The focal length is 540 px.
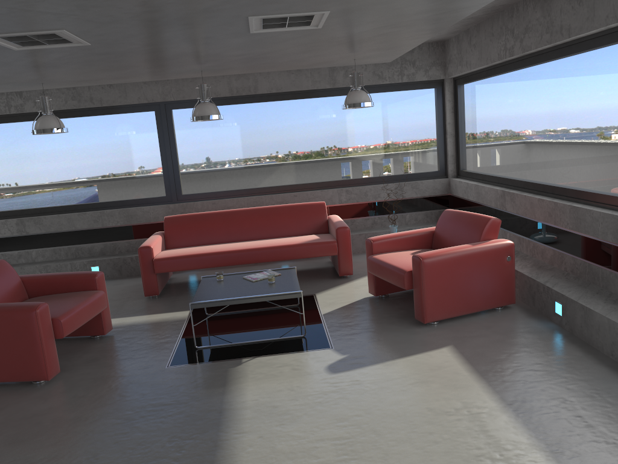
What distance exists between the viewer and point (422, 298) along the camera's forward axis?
484cm

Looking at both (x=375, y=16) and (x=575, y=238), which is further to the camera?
(x=575, y=238)

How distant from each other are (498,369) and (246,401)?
1.86m

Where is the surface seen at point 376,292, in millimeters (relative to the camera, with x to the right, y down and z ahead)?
(727, 655, 5781)

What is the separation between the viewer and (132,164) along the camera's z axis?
799 centimetres

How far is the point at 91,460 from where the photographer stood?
324 cm

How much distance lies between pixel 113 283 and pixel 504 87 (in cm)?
578

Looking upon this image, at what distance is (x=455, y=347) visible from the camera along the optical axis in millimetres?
4399

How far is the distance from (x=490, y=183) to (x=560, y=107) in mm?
1797

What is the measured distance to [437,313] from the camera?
16.0ft

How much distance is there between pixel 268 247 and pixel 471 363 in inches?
122

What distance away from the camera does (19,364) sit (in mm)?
4316

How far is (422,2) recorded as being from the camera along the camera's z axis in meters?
3.66

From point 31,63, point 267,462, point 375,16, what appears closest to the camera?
point 267,462

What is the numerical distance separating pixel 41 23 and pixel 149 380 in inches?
106

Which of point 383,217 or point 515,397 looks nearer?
point 515,397

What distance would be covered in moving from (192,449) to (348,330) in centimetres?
208

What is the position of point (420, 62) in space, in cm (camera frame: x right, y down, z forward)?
(165, -251, 793)

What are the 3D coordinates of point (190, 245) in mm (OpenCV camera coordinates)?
(-1598, 183, 7210)

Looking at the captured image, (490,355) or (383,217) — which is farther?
(383,217)

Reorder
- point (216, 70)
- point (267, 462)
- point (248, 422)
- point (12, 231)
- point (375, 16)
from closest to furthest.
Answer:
point (267, 462) → point (248, 422) → point (375, 16) → point (216, 70) → point (12, 231)

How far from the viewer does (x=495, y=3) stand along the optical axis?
18.3 feet

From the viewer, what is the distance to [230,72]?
21.6 feet
